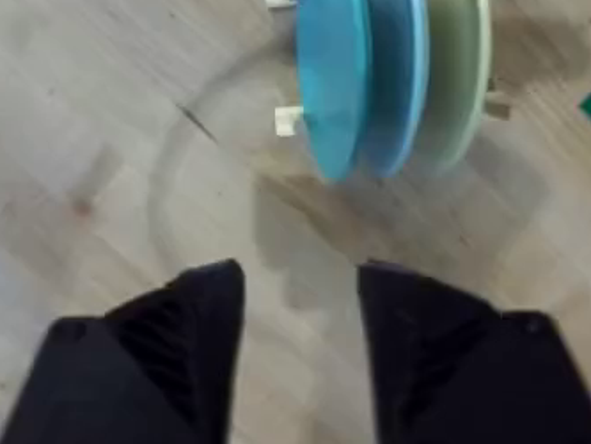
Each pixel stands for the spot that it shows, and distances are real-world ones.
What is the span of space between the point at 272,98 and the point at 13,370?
23.5cm

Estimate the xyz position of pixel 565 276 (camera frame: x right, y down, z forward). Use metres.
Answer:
(0.165, 0.033, 0.396)

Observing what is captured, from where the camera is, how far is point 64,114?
14.57 inches

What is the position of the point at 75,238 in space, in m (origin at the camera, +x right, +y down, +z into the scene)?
(-0.131, 0.010, 0.388)

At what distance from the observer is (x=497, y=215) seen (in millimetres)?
387

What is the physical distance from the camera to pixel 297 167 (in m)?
0.379

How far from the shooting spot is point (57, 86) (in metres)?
0.366

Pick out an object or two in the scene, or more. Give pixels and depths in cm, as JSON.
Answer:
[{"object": "rack", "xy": [382, 54], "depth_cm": 25.9}]

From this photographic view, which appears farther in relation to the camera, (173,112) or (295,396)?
(295,396)

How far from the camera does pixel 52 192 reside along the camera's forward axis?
1.249 feet

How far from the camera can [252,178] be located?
1.247 ft

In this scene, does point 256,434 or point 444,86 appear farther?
point 256,434

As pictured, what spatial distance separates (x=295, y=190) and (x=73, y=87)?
5.43 inches

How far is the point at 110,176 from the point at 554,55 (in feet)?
0.859

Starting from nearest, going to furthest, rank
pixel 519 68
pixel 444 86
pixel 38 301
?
pixel 444 86
pixel 519 68
pixel 38 301

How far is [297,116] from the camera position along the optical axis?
1.173ft

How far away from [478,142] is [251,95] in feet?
0.438

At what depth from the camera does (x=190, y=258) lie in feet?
1.284
